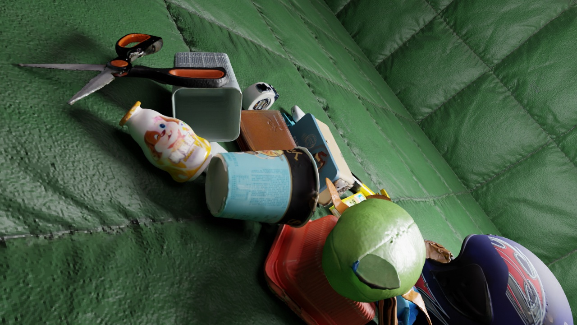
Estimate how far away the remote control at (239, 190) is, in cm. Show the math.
Edge pixels: (204, 186), (284, 186)
Physical span across the line of sight ≈ 11.6 cm
Span in pixels = 284 − 204 = 80 px
Focal length ≈ 410 px
Distance = focal length × physical span ÷ span in pixels = 410 × 11.6 ÷ 80 = 59.5 cm
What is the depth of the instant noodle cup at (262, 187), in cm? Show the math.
Edge pixels: (205, 186), (319, 186)
Physical span across the line of sight ≈ 14.8 cm
Span in pixels = 319 − 205 = 114 px
Distance = focal length × physical span ÷ span in pixels = 410 × 14.8 ÷ 114 = 53.2 cm
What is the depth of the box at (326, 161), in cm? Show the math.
Edge pixels: (292, 108), (330, 203)
Physical span across the line of sight ≈ 19.6 cm
Span in pixels = √((330 − 292)² + (203 − 108)²) = 102 px
Distance = focal length × physical span ÷ span in pixels = 410 × 19.6 ÷ 102 = 78.8 cm
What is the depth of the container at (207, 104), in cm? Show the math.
Edge pixels: (211, 52), (211, 142)
Physical span across the line of sight ≈ 12.7 cm
Span in pixels = 142 − 52 = 90 px
Distance = focal length × physical span ÷ span in pixels = 410 × 12.7 ÷ 90 = 57.9 cm
